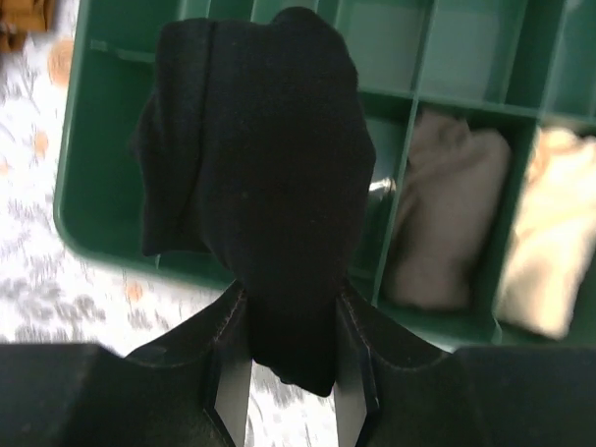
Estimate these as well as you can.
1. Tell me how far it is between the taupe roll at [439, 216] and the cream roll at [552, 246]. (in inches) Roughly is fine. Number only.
2
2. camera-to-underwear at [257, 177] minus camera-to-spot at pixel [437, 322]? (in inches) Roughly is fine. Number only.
-4
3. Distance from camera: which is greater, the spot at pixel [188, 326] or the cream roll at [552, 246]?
cream roll at [552, 246]
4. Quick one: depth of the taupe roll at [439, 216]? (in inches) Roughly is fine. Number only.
8
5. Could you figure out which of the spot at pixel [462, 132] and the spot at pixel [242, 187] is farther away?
spot at pixel [462, 132]
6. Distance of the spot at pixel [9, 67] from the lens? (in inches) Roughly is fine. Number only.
12
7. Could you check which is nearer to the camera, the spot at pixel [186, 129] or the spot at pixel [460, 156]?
spot at pixel [186, 129]
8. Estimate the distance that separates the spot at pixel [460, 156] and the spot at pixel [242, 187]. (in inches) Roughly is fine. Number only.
6
